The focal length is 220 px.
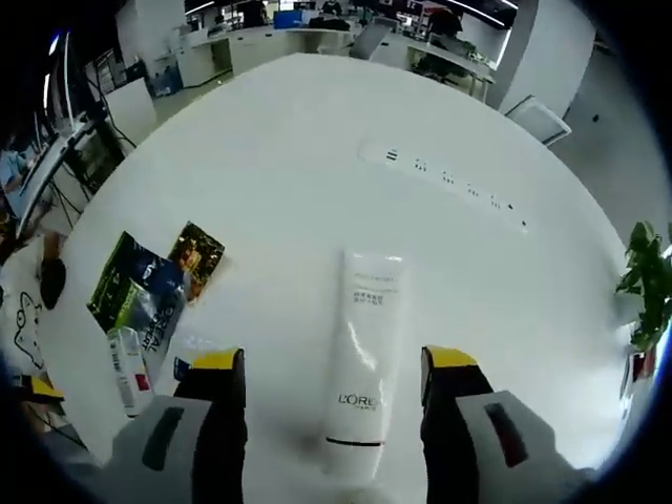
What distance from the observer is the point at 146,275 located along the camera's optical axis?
0.17m

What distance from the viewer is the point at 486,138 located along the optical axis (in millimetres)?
351

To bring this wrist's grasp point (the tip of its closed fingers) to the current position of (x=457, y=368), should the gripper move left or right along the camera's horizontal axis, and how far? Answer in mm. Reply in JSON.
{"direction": "right", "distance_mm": 41}

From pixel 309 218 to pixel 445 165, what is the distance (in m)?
0.22

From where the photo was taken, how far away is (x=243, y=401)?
0.07 m

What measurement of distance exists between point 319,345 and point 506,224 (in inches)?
11.15

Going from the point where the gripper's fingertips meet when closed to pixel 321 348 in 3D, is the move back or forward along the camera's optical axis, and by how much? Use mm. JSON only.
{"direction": "forward", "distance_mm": 33}

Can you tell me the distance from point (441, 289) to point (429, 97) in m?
0.50

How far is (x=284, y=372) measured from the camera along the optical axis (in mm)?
150

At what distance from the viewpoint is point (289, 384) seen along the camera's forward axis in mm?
146

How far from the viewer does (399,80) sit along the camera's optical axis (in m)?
0.46

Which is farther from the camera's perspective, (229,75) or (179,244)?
(229,75)

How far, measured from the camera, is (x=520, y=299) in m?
0.18

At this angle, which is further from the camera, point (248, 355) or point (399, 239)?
point (399, 239)

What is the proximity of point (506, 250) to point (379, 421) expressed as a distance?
9.51 inches

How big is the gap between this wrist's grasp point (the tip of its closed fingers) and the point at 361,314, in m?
0.04

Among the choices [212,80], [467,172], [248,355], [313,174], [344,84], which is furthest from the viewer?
[212,80]

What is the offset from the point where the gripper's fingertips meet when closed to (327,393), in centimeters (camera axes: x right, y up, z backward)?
(-1.6, -5.1, -1.6)

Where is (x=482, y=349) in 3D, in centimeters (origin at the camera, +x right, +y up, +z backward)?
(14.3, -9.2, -16.2)

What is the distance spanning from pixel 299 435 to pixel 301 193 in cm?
22.9

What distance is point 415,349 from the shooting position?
0.16 meters

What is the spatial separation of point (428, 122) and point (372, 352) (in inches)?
15.87

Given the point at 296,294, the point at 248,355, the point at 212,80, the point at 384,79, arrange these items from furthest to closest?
the point at 212,80, the point at 384,79, the point at 296,294, the point at 248,355

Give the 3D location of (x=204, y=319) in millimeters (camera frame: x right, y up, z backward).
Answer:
(-111, -58, -163)

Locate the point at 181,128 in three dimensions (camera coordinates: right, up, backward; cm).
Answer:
(-29.5, 24.2, -30.7)

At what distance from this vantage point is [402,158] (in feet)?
0.90

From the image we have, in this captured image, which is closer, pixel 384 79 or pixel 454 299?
pixel 454 299
